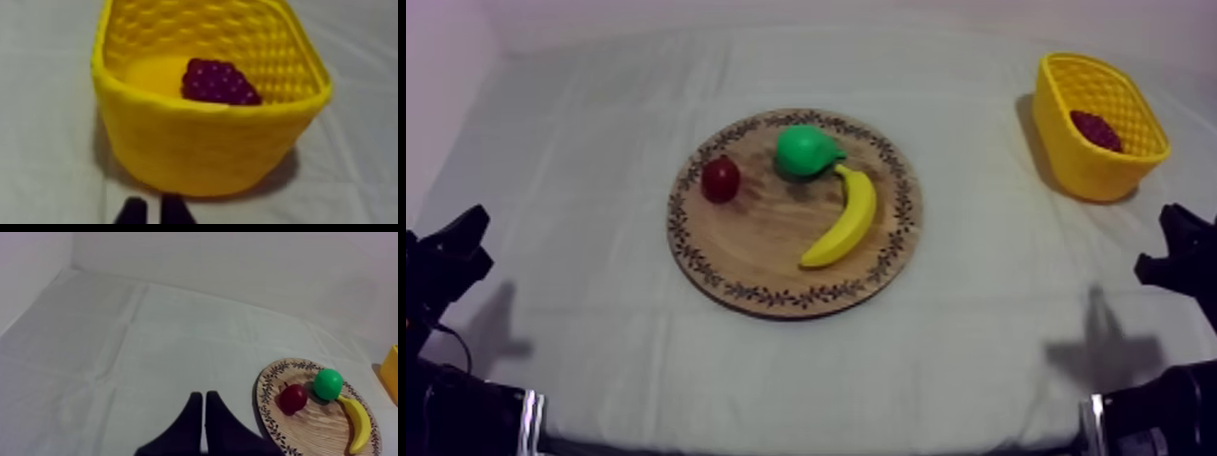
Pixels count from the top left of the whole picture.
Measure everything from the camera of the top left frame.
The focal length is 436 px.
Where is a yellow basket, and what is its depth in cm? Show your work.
Pixel: (208, 141)
Endpoints: (90, 65), (323, 107)
Size in pixels = sqrt((323 - 90)**2 + (107 - 65)**2) = 237 px
Actual size ~ 16.2 cm
Depth = focal length * actual size / size in pixels = 436 * 16.2 / 237 = 29.8 cm
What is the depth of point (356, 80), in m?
0.51
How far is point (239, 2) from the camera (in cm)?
44.2
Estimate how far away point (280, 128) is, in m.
0.28
